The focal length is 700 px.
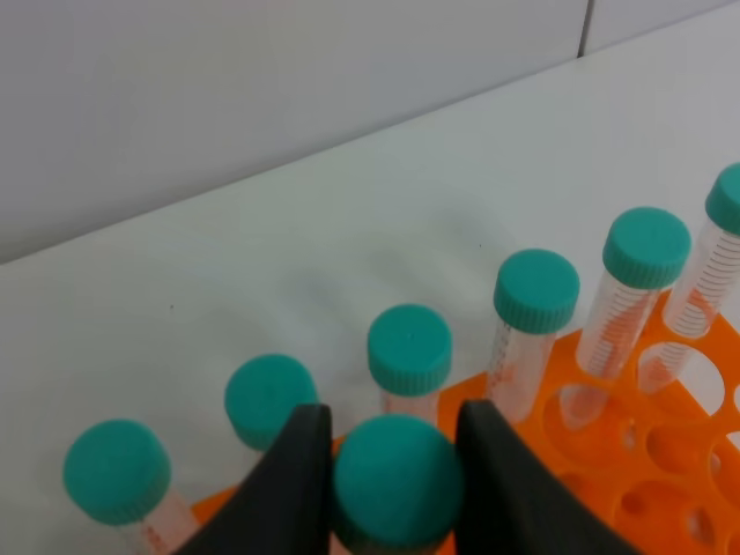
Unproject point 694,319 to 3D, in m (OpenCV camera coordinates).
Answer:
(0.109, 0.013, 0.242)

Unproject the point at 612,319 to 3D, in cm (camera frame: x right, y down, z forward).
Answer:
(7.1, 1.1, 21.4)

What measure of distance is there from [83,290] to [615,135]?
0.292m

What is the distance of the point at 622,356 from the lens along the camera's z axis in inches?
9.06

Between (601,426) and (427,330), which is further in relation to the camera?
(601,426)

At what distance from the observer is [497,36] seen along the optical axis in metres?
0.398

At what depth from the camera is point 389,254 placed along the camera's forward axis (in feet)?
1.136

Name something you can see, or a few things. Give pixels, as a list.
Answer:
- slender clear plastic test tube [396, 483]

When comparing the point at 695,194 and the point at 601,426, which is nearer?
the point at 601,426

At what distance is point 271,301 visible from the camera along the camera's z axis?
0.331 metres

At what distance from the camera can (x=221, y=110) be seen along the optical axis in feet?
1.137

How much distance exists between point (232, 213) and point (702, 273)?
229 mm

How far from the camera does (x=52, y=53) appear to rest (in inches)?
11.33

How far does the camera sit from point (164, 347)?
31.8cm

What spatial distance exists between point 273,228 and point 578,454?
0.185m

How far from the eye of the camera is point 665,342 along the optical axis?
25.3cm

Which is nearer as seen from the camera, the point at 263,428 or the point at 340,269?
the point at 263,428

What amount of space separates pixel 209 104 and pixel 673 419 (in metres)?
0.246
